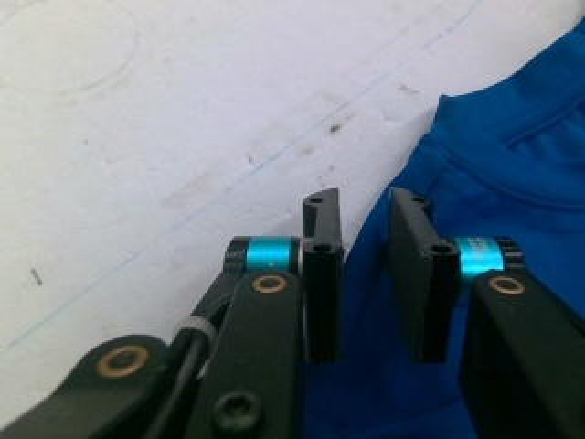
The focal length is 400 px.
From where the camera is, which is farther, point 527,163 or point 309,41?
point 309,41

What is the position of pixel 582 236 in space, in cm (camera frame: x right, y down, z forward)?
(8.6, 0.5, 10.9)

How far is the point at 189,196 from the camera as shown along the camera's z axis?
12.2 centimetres

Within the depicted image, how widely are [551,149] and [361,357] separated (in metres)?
0.093

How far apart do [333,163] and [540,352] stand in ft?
0.278

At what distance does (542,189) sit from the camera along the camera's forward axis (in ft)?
0.372

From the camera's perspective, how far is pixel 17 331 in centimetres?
10.6

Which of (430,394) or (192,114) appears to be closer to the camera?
(430,394)

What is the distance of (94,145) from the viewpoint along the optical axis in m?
0.130

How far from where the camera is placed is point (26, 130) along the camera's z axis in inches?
5.22

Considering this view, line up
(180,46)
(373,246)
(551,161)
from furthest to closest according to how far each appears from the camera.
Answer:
(180,46)
(551,161)
(373,246)

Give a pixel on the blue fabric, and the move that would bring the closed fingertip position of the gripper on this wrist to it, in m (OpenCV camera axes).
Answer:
[584, 183], offset (0.070, -0.013, 0.005)

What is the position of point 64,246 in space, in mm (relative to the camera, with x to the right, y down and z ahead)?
(-62, 7, 115)

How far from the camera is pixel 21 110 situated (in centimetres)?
13.6

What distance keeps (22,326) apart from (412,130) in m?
0.125

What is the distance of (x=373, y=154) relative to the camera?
127mm

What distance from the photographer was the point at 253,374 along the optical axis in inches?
2.06

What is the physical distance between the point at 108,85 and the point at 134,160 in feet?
0.109
